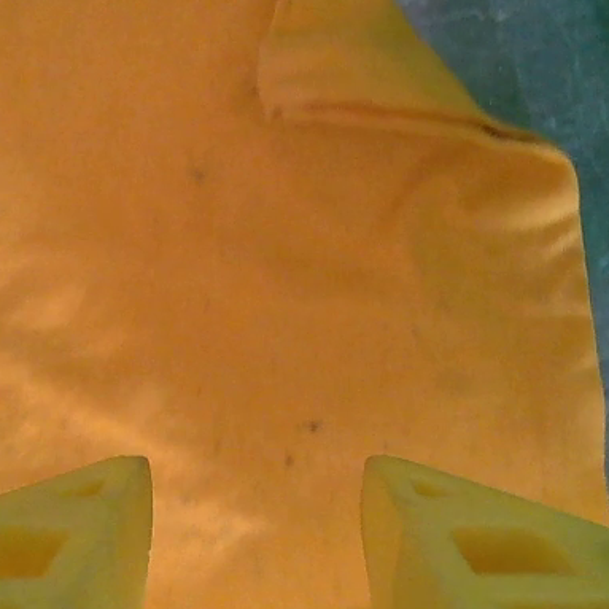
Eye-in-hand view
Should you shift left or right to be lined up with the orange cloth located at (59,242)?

left

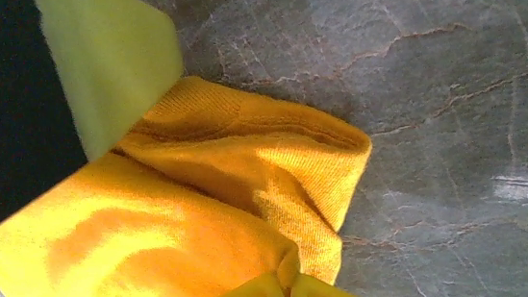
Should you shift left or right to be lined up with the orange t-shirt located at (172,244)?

left

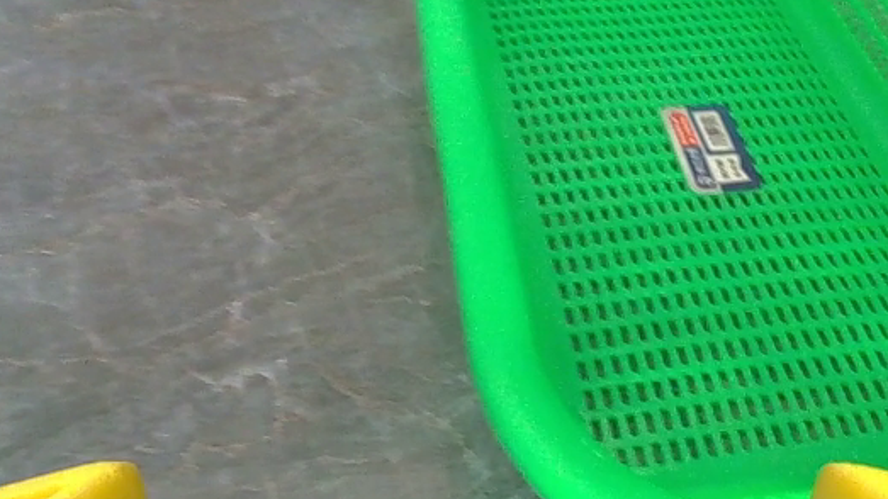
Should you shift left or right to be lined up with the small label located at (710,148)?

right

